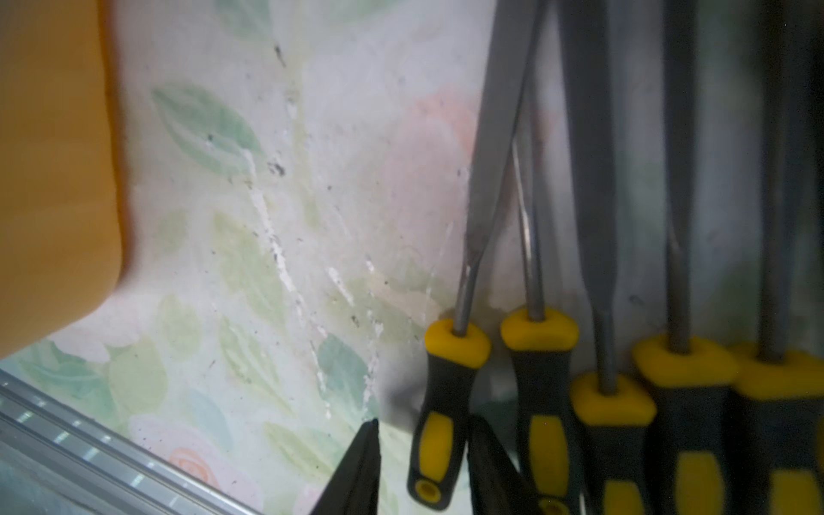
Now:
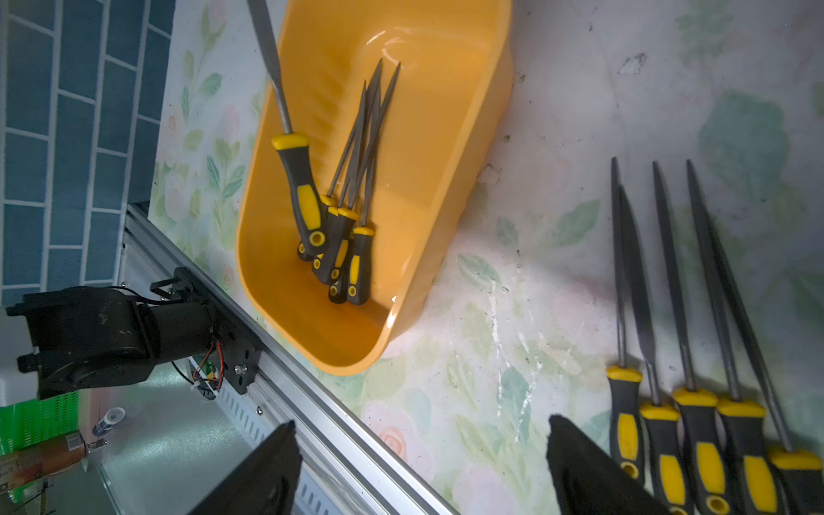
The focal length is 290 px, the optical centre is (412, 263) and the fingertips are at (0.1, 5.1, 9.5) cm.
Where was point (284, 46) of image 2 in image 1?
out of view
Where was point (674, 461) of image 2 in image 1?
[633, 491]
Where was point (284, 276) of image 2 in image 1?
out of view
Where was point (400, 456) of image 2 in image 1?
[209, 484]
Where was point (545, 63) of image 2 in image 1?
out of view
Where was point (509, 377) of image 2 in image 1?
[330, 354]
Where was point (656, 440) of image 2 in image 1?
[603, 460]
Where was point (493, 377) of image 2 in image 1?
[304, 358]
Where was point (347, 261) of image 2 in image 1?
out of view
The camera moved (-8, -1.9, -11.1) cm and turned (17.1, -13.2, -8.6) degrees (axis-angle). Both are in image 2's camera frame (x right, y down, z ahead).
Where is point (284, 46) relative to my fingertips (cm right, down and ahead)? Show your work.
Match in image 1: out of view, so can't triangulate
Depth by eye ~ 20.3 cm
Right of the camera ~ -9.0 cm
Down from the camera ~ -14.3 cm
From the fingertips = (right, down, depth) - fingertips = (-9.0, -14.3, 20.3) - (0.1, 5.1, 9.5) = (-9.1, -19.4, 10.8) cm
Between the fingers? no
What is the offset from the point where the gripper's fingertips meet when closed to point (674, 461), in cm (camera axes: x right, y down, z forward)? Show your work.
Match in image 1: (633, 491)
Lens distortion: small
With the camera's turn undone = (633, 491) rotated by (-17.1, 13.2, 8.6) degrees = (849, 887)
Shift in y = 887 - 461 = 426 px
Pixels from centre = 887 - 263 = 624 px
Depth = (focal length * move down - pixels from centre * move ahead) / shift = (290 * (-1.9) - 624 * (-11.1)) / 426 = (-551 - (-6926.4)) / 426 = 6375.4 / 426 = 15.0 cm
Right of the camera ~ 13.7 cm
Down from the camera ~ 9.6 cm
From the fingertips = (right, down, depth) - fingertips = (13.7, 9.6, 15.0) - (0.1, 5.1, 9.5) = (13.6, 4.5, 5.5) cm
Between the fingers? no
